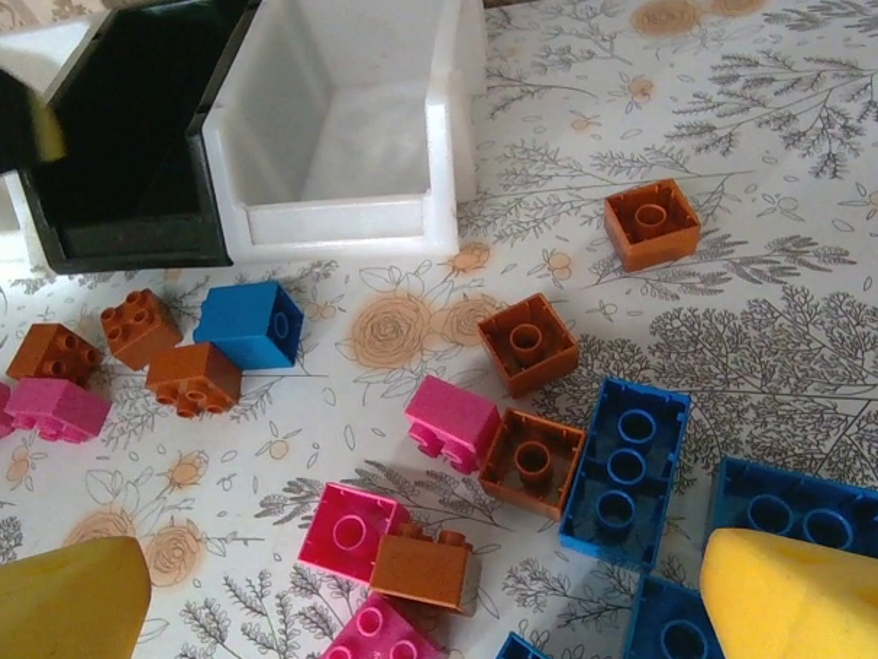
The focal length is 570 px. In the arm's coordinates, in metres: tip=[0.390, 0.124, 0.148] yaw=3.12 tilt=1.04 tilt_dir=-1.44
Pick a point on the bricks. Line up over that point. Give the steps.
Bricks: at (451, 420)
Where the gripper would land: (502, 629)
Offset right in the picture: about -0.014 m
Offset up in the picture: about 0.073 m
Picture right, in the arm's axes = (cos(yaw), sin(yaw)) = (cos(3.12), sin(3.12)) = (-1.000, 0.022)
Picture up, in the arm's axes = (-sin(yaw), cos(yaw)) = (-0.022, -1.000)
Move = offset right * picture right + offset up * picture up = -0.014 * (-1.000, 0.022) + 0.073 * (-0.022, -1.000) = (0.012, -0.073) m
Goal = tip + move = (0.390, 0.124) + (0.012, -0.073) = (0.402, 0.051) m
Distance to move = sqrt(0.012^2 + (-0.073)^2) = 0.074 m
Lined up before the move (within 0.02 m)? 0.074 >= 0.02, so no
